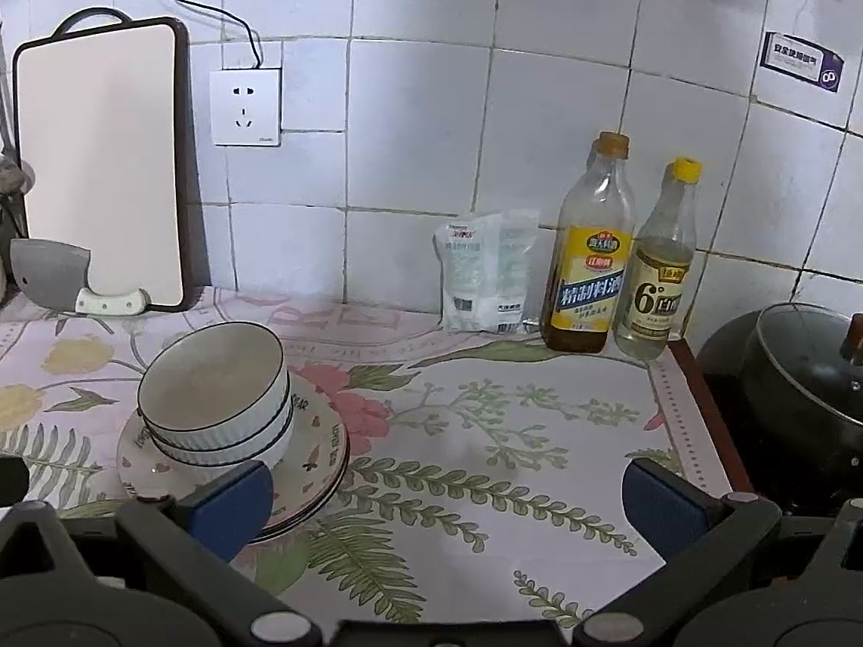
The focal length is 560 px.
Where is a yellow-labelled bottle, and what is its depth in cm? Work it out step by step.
Pixel: (596, 218)
Endpoints: (557, 236), (629, 249)
Size in the image = sqrt((629 - 557)^2 + (249 - 236)^2) = 73 px
Actual size ≈ 8.2 cm
Depth = focal length * actual size / size in the image = 560 * 8.2 / 73 = 62.9 cm
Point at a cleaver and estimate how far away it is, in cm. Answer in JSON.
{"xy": [50, 269], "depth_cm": 63.3}
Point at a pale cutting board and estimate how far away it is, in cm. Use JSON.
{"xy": [101, 103], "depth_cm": 54.6}
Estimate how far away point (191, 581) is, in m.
0.064
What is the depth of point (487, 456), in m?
0.518
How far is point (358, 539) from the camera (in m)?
0.426
